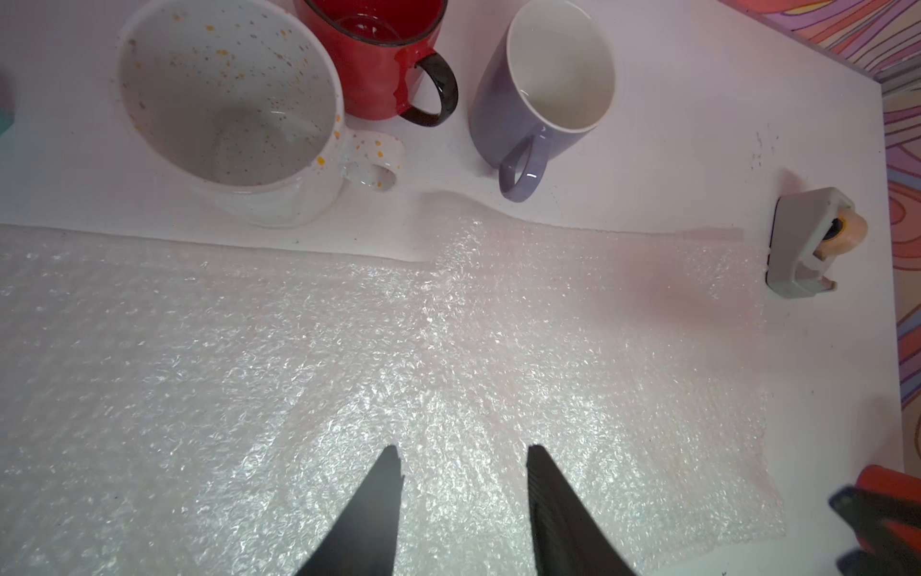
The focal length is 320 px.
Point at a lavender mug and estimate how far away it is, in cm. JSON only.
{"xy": [571, 65], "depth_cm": 24.2}
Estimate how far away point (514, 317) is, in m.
0.276
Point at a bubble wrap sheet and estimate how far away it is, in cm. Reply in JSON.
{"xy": [216, 378], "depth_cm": 20.7}
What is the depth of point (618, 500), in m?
0.297
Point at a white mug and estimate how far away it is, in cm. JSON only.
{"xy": [228, 89], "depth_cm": 18.9}
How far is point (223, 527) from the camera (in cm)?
20.3
